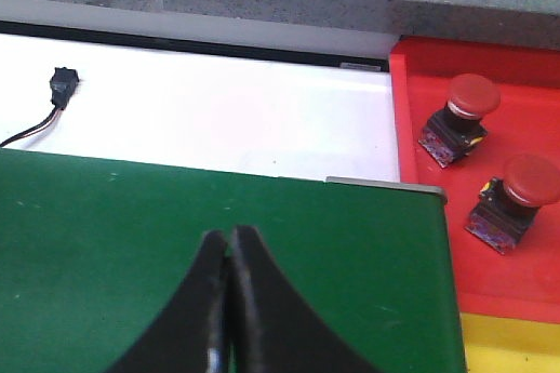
Prompt: If a cloth is pulled across the picture starting from the right edge, which gets covered first: the red button seen at (534, 182) or the glossy green conveyor belt seen at (66, 251)?
1) the red button 2) the glossy green conveyor belt
Response: 1) the red button

Prompt: After swapping the glossy green conveyor belt seen at (66, 251) with the red button seen at (534, 182), is the glossy green conveyor belt seen at (66, 251) on the right or left side of the red button seen at (534, 182), as seen by the camera?
1) left 2) right
Response: 2) right

